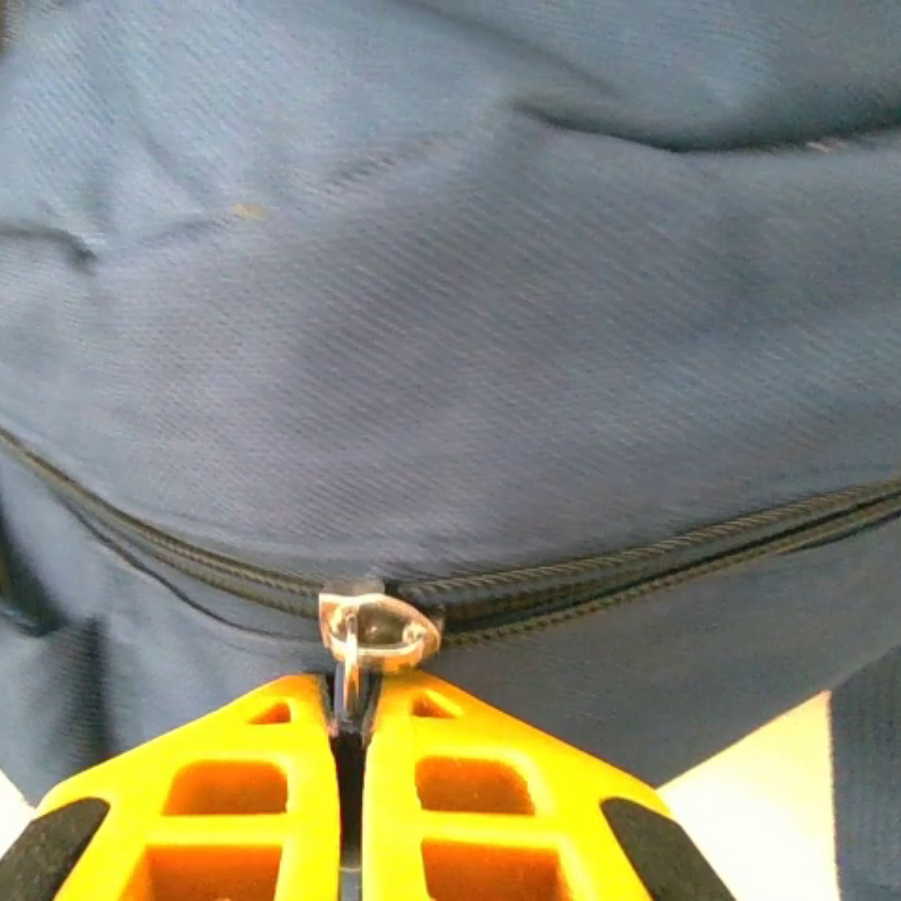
How far should the hand move laterally to line up with the zipper track at pixel (x=656, y=564)? I need it in millimeters.
Answer:
right: 35
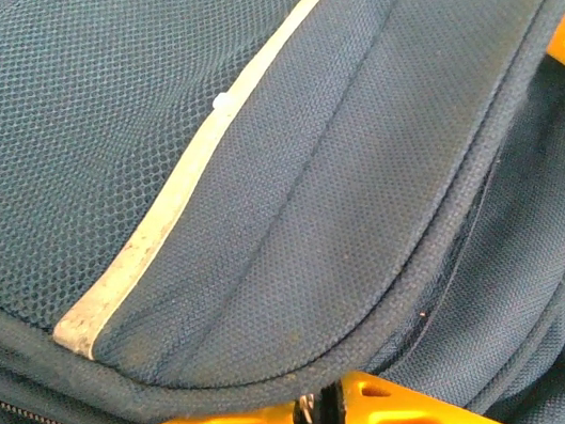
How far should the hand move laterally to line up with the backpack at pixel (x=297, y=199)? I need it in millimeters.
Answer:
left: 5
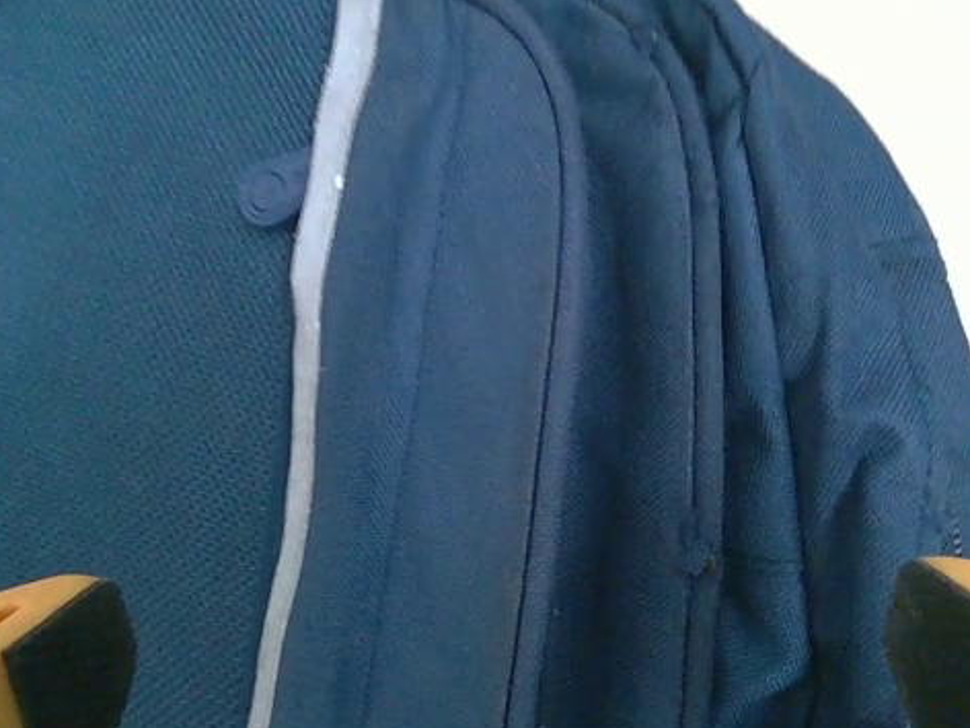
How far should the hand move laterally to line up with the backpack at pixel (x=463, y=336)? I need it in millimeters.
Answer:
left: 9
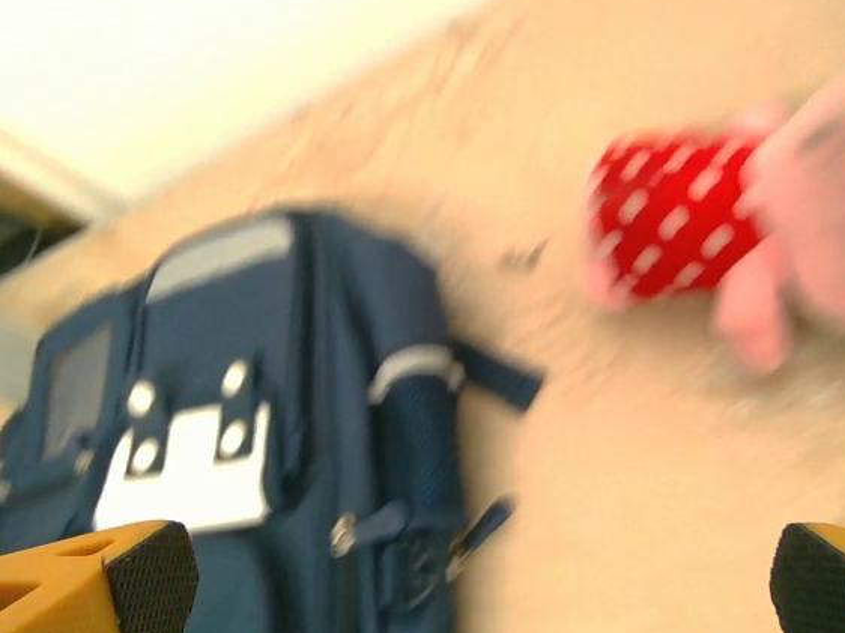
How far should the hand move laterally to line up with the plush toy at pixel (x=752, y=235)? I need it in millimeters.
Answer:
right: 108
